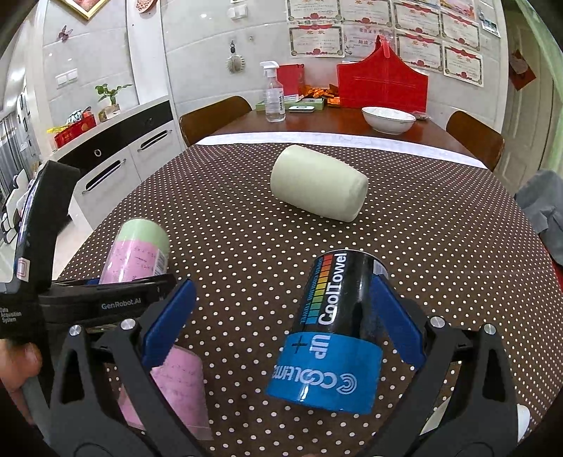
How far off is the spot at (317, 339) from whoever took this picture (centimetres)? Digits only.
10.4
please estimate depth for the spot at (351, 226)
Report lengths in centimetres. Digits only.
26.2
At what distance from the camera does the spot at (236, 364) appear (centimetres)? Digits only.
14.6
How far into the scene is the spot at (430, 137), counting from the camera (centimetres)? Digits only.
52.9
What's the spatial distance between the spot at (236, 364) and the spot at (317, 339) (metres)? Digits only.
0.089
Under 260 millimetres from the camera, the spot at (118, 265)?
yes
